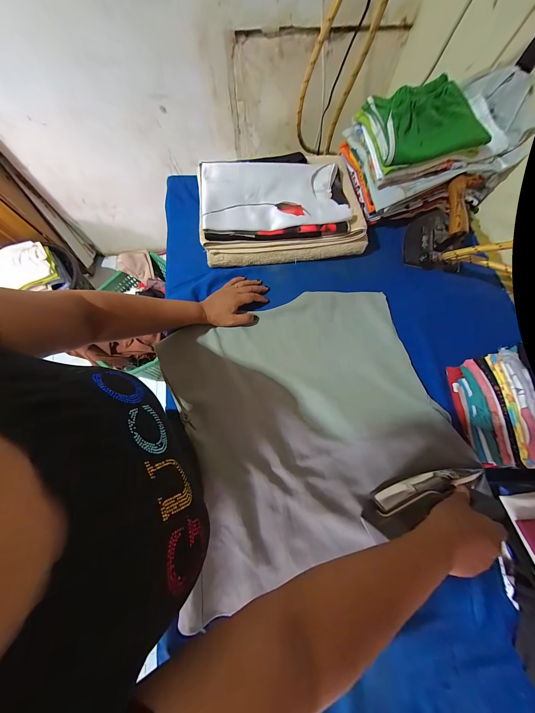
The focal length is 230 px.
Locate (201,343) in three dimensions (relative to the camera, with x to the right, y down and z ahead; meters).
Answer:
(-0.140, -0.027, 0.486)

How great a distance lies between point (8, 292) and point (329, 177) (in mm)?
634

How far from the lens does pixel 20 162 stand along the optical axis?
1.094 meters

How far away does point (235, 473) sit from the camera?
41.1 cm

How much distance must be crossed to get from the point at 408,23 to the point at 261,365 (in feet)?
4.203

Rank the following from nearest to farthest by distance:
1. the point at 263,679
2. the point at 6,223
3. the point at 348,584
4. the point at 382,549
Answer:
the point at 263,679 → the point at 348,584 → the point at 382,549 → the point at 6,223

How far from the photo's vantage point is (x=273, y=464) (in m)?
0.417

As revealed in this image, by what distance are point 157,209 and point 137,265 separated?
1.512ft

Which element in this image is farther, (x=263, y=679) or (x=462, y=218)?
(x=462, y=218)

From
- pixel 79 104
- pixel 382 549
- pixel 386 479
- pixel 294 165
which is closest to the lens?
pixel 382 549

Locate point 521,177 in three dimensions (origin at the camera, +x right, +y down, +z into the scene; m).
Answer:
(0.614, -0.434, 0.556)

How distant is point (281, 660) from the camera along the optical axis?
0.195 m

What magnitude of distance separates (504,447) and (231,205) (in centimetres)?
69.2

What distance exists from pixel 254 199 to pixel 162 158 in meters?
1.006

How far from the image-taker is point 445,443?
1.371 feet

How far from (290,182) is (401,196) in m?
0.258

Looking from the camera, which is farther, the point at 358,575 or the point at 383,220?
the point at 383,220

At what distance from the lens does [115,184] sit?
4.108 ft

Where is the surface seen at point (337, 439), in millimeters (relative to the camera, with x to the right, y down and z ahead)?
(128, 153, 422)

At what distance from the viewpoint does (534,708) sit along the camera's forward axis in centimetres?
33.8

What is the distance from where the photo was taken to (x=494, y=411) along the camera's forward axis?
39.0 centimetres

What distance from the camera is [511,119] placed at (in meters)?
0.511

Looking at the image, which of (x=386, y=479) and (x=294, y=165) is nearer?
(x=386, y=479)
